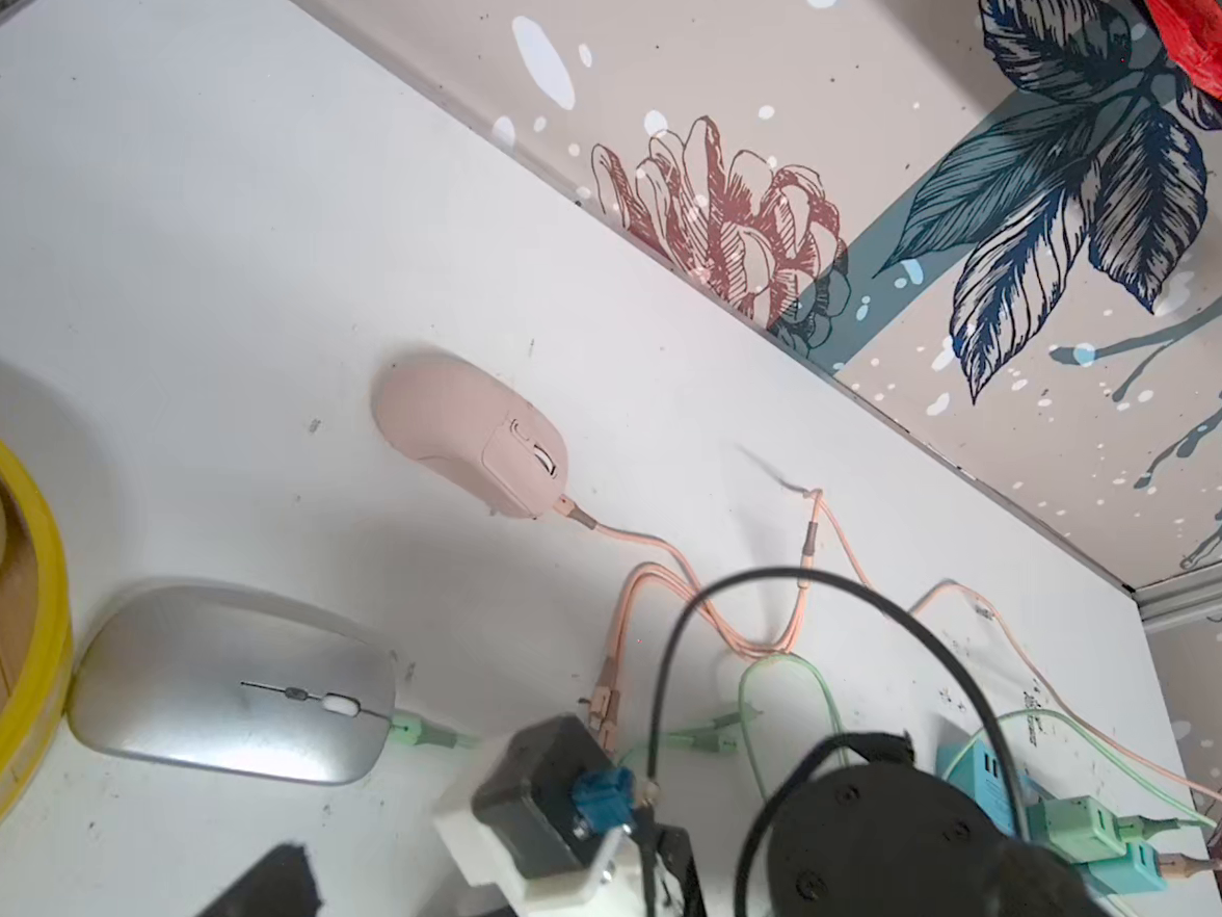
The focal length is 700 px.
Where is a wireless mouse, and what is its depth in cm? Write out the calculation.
Location: (453, 419)
Edges: (383, 376), (565, 487)
Apparent span = √((565 − 383)² + (487 − 376)²) = 213 px
True span ≈ 10.9 cm
Depth = focal length × true span ÷ apparent span = 700 × 10.9 ÷ 213 = 35.8 cm
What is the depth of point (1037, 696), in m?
0.64
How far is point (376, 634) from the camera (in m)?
0.32
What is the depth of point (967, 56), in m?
0.48
